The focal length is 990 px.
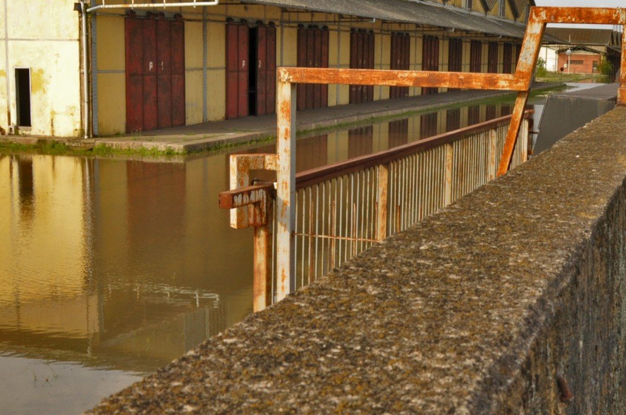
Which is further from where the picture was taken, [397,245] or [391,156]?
[391,156]

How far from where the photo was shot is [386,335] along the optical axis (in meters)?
1.78

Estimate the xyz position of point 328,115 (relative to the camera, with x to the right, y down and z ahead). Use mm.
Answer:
(546, -3154, 33854)

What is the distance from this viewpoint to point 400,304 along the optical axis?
6.54 ft

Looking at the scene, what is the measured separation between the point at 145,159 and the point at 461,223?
19.7 m

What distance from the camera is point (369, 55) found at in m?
42.5

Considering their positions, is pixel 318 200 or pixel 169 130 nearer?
pixel 318 200

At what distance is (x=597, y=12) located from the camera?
7277 millimetres

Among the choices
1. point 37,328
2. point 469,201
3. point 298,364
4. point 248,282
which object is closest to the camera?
point 298,364

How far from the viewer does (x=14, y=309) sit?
32.0 feet

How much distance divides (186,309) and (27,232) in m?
4.73

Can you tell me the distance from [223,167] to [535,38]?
49.3 feet

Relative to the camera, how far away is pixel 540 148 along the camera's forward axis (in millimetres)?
11640

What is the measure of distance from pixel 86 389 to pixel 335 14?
2740 centimetres

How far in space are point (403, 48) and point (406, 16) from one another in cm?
782

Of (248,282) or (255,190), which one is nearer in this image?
(255,190)

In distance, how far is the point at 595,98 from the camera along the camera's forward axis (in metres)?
9.04

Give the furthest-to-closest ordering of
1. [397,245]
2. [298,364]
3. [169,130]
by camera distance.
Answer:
[169,130], [397,245], [298,364]

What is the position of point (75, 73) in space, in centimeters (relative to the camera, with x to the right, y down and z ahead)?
(-577, -326, 2440)

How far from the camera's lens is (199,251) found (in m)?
12.6

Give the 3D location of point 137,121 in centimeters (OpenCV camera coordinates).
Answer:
(-460, -226, 2622)

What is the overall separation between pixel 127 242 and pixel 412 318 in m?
11.5

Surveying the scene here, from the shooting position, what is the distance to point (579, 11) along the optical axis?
7053 mm
